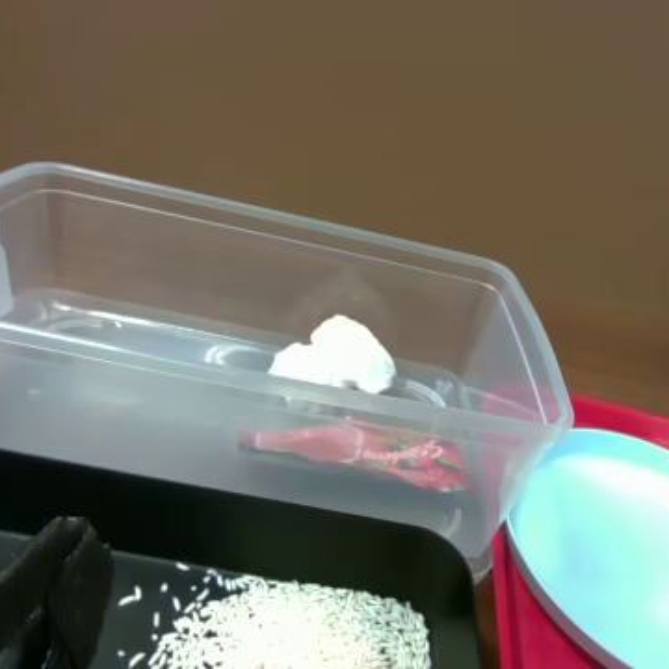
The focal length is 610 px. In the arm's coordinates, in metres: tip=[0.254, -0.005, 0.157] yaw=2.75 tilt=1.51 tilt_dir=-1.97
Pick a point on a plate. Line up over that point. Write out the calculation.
Plate: at (617, 495)
Spot straight below the gripper: below the image
Error right in the image ≈ 0.185 m
Error up in the image ≈ 0.222 m
Image right, in the arm's axes = (cos(yaw), sin(yaw)) = (cos(2.75), sin(2.75)) = (-0.924, 0.382)
Image up, in the arm's axes = (-sin(yaw), cos(yaw)) = (-0.382, -0.924)
Move = error right * image right + error up * image up = 0.185 * (-0.924, 0.382) + 0.222 * (-0.382, -0.924) = (-0.256, -0.134) m
Goal = tip + move = (0.254, -0.005) + (-0.256, -0.134) = (-0.002, -0.139) m
Distance to move = sqrt((-0.256)^2 + (-0.134)^2) = 0.289 m
Lined up before the move (within 0.02 m)? 0.289 >= 0.02, so no
